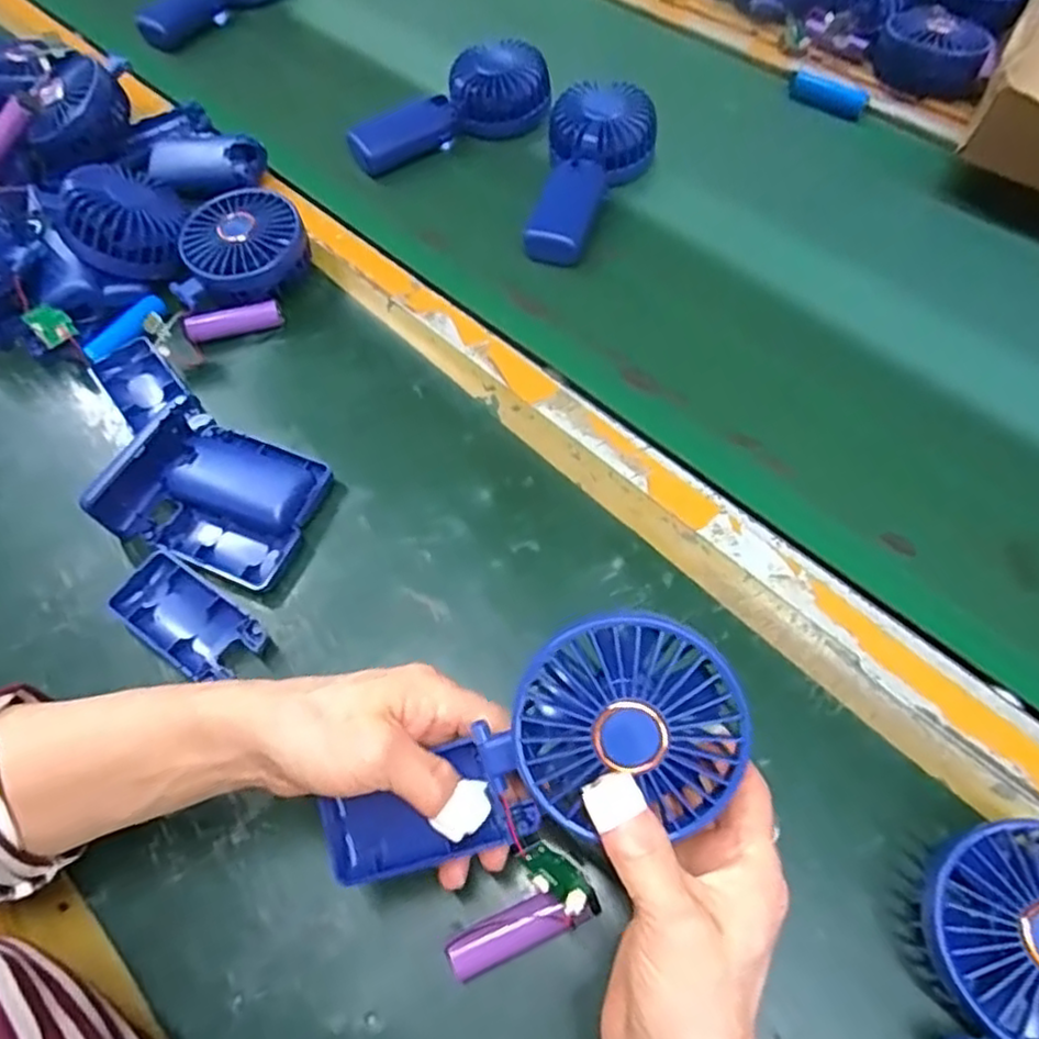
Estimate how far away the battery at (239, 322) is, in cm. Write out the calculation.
Opposite edges: (184, 332), (281, 313)
True size ≈ 7.0 cm
Size in pixels = sqrt((281 - 184)^2 + (332 - 313)^2) = 99 px
Focal length ≈ 740 px
Depth = focal length * true size / size in pixels = 740 * 7.0 / 99 = 52.3 cm
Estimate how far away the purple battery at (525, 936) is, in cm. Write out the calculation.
Opposite edges: (454, 974), (588, 907)
True size ≈ 6.8 cm
Size in pixels = sqrt((588 - 454)^2 + (974 - 907)^2) = 150 px
Depth = focal length * true size / size in pixels = 740 * 6.8 / 150 = 33.5 cm
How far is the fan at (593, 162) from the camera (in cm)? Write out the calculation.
Opposite edges: (614, 81), (571, 266)
True size ≈ 14.7 cm
Size in pixels = sqrt((614 - 571)^2 + (266 - 81)^2) = 190 px
Depth = focal length * true size / size in pixels = 740 * 14.7 / 190 = 57.3 cm
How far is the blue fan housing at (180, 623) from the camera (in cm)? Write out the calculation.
Opposite edges: (143, 562), (260, 655)
True size ≈ 8.5 cm
Size in pixels = sqrt((260 - 143)^2 + (655 - 562)^2) = 149 px
Depth = focal length * true size / size in pixels = 740 * 8.5 / 149 = 42.2 cm
